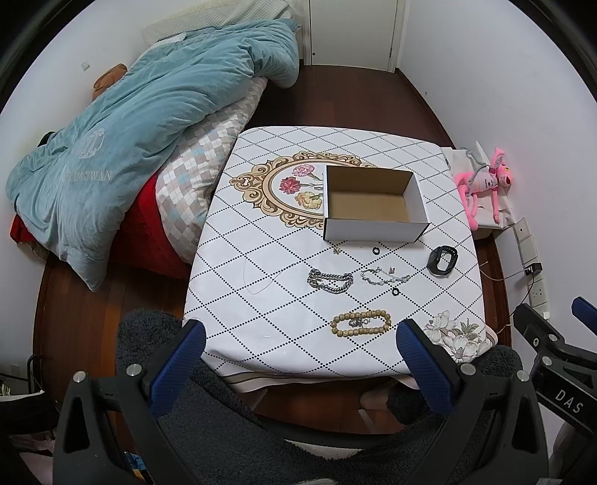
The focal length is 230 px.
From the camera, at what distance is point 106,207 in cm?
36.8

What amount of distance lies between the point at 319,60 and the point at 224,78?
192.4cm

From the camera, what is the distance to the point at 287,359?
32.7 cm

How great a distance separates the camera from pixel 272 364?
325 millimetres

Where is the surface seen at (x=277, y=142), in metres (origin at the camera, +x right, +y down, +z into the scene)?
(-0.058, -0.281, 0.529)

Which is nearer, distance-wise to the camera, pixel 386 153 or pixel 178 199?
pixel 178 199

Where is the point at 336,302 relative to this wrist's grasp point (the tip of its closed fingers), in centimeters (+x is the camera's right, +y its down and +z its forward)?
(5.8, 4.3, 23.2)

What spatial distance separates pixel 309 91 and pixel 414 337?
1.887m

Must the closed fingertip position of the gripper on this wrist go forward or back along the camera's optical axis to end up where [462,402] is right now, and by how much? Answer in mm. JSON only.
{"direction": "back", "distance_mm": 83}

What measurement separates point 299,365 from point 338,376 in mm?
67

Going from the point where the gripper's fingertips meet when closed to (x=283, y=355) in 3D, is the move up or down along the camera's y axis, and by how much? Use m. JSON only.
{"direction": "down", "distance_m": 0.123}

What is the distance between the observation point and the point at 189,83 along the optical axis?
0.421 m

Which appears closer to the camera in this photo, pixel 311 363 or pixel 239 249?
pixel 311 363

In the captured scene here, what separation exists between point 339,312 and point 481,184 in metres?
0.867

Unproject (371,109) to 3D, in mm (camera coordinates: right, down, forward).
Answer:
(497, -1023, 1331)

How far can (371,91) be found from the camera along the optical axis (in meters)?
1.462

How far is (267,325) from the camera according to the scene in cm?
35.1

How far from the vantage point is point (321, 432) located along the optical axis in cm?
31.8

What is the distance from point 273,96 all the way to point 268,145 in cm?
129.3

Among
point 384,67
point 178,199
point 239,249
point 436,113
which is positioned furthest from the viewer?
point 384,67

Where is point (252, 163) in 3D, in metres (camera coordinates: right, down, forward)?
(-0.113, -0.213, 0.500)

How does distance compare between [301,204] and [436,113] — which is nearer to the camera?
[301,204]

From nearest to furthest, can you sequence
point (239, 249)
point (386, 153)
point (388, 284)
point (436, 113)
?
point (388, 284) → point (239, 249) → point (386, 153) → point (436, 113)

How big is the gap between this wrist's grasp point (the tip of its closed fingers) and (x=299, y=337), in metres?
0.232

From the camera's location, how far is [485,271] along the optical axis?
2.628 ft

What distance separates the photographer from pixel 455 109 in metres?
0.944

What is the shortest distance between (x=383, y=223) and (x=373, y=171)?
0.117 metres
